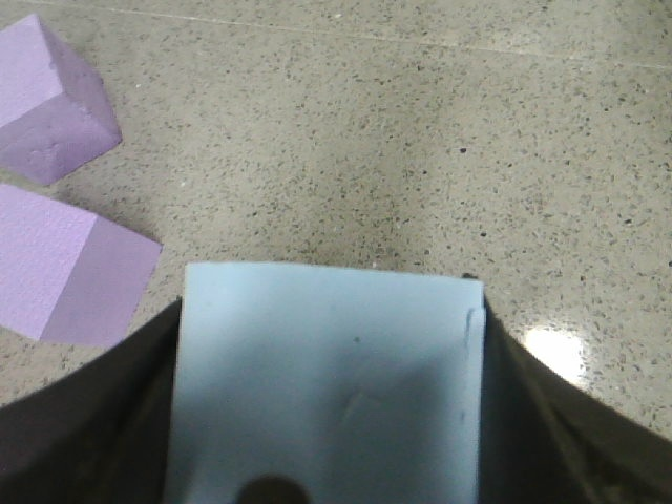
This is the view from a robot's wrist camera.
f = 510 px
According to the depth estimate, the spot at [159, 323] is 98 millimeters from the camera.
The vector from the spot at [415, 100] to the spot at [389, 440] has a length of 228 millimeters.
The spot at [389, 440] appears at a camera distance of 93 millimeters.
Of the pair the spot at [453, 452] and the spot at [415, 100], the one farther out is the spot at [415, 100].
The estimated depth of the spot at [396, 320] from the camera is 97 millimeters.
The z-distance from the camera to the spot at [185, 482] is 93 millimeters.
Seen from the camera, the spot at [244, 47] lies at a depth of 323 millimeters.
